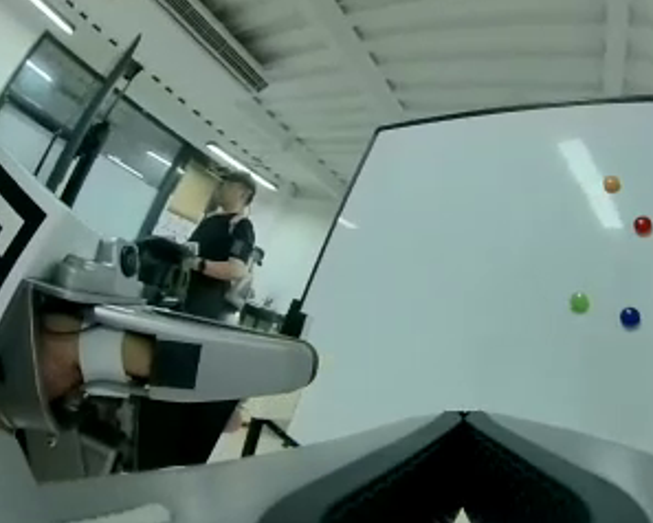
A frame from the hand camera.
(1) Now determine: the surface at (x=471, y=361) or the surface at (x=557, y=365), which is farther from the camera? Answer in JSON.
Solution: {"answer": "surface at (x=471, y=361)"}
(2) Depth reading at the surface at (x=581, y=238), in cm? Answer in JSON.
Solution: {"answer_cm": 43.3}
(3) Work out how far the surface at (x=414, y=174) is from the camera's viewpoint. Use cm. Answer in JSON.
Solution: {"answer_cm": 82.4}
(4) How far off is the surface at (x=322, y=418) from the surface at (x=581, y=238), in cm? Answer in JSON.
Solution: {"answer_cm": 61.7}
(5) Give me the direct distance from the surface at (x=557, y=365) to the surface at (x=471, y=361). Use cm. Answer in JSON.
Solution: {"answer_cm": 14.4}
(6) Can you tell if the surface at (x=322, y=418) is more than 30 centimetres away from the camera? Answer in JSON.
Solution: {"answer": true}
